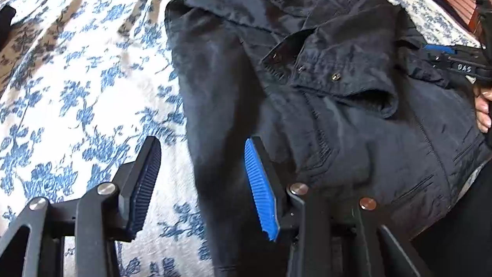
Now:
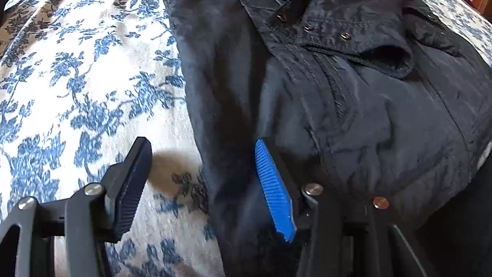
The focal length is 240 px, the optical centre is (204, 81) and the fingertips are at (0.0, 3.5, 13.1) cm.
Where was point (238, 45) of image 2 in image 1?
[235, 85]
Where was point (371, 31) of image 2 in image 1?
[360, 73]
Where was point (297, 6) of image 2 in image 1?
[292, 45]
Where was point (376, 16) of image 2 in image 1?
[366, 57]
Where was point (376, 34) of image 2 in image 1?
[365, 76]
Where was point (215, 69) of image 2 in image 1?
[212, 109]
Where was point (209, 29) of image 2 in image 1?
[208, 67]
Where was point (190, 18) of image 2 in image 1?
[190, 56]
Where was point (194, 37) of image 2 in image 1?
[194, 76]
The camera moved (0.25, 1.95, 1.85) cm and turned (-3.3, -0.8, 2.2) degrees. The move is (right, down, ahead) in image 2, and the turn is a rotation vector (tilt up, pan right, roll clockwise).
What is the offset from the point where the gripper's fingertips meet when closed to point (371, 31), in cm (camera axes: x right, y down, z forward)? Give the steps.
In image 1: (360, 73)
Lens distortion: too large to triangulate
Estimated depth: about 17.0 cm
Right of the camera: about 14.7 cm
Down from the camera: about -4.4 cm
Offset = (right, down, depth) - fingertips = (14.7, -4.4, 17.0) - (0.0, 3.5, 13.1) = (14.7, -7.9, 3.9) cm
Between the fingers? no
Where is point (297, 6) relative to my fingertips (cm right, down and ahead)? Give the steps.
In image 1: (292, 45)
Lens distortion: too large to triangulate
Estimated depth: about 22.6 cm
Right of the camera: about 9.6 cm
Down from the camera: about -7.7 cm
Offset = (right, down, depth) - fingertips = (9.6, -7.7, 22.6) - (0.0, 3.5, 13.1) = (9.6, -11.2, 9.5) cm
Between the fingers? no
